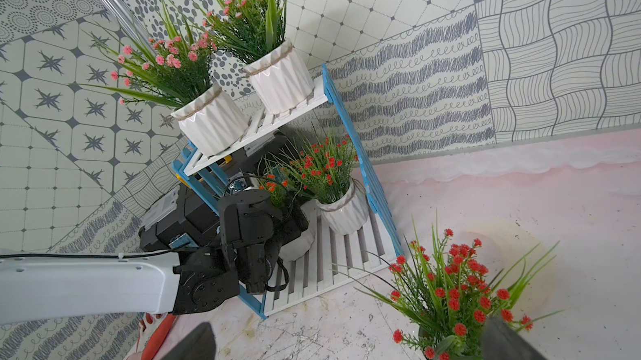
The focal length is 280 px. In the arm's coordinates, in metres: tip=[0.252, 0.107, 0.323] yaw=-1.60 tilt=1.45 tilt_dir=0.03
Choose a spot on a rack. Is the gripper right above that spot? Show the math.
Rack: pixel (339, 259)
Going straight down, the gripper lands: below the picture
Error right in the picture: about -0.145 m
Error up in the picture: about 0.299 m
Picture right, in the arm's axes = (cos(yaw), sin(yaw)) = (cos(-1.60), sin(-1.60)) = (-0.029, -1.000)
Picture up, in the arm's axes = (-sin(yaw), cos(yaw)) = (1.000, -0.029)
Move = error right * picture right + error up * picture up = -0.145 * (-0.029, -1.000) + 0.299 * (1.000, -0.029) = (0.303, 0.136) m
New position = tip + move = (0.252, 0.107) + (0.303, 0.136) = (0.555, 0.243) m
Length of the move = sqrt(0.303^2 + 0.136^2) = 0.332 m
Lined up (within 0.02 m)? 0.332 >= 0.02, so no
